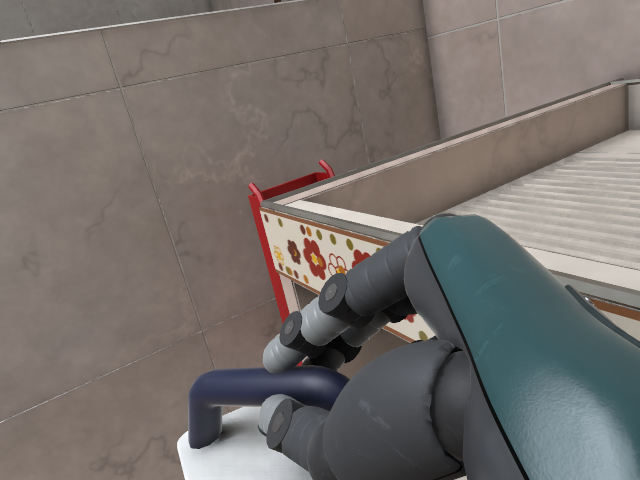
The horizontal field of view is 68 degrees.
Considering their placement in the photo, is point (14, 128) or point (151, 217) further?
point (151, 217)

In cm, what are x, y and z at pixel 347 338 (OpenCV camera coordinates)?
(1.1, 4.0, 19.1)

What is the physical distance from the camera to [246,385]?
0.193 m

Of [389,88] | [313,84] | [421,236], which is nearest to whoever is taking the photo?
[421,236]

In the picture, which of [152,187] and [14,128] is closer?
[14,128]

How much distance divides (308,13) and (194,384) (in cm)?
84.7

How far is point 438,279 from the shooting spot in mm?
116

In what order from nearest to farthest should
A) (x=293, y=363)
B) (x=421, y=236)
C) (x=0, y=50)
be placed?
(x=421, y=236) → (x=293, y=363) → (x=0, y=50)

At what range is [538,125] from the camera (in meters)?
0.624

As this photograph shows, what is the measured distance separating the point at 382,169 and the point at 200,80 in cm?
46.0

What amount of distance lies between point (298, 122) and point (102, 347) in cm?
54.5

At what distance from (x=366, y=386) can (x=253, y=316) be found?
864 mm

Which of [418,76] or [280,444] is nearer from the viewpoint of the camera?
[280,444]

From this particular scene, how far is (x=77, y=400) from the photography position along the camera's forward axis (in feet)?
2.630

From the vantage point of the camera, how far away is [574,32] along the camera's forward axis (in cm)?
78.8

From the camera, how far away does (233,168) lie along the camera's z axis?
873 mm

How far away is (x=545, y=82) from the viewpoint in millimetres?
860

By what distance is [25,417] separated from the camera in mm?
765

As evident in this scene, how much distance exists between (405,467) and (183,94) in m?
0.807

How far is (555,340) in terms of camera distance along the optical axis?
0.269ft

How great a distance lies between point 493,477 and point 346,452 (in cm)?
4.2

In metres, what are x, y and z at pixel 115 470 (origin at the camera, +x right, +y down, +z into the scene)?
(-0.372, 0.420, 0.856)

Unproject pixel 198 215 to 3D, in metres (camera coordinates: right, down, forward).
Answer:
(-0.221, -0.045, 0.855)
